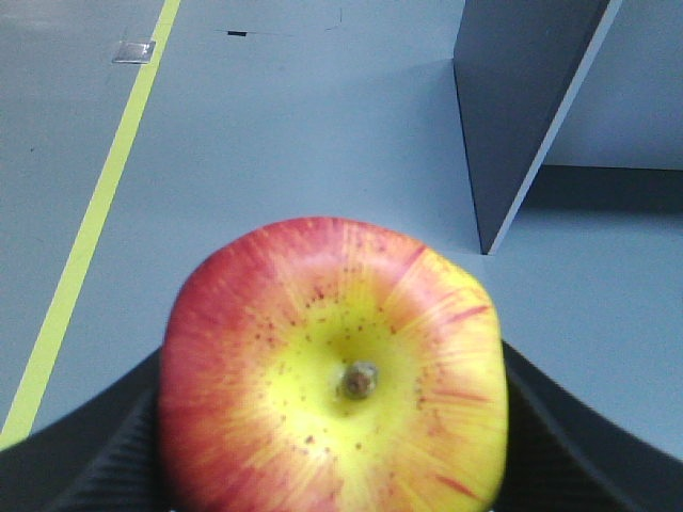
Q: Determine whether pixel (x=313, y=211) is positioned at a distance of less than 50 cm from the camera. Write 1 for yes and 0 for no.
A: 0
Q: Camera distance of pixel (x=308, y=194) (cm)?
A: ~138.0 cm
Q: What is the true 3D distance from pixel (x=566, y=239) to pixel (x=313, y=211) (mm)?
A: ~655 mm
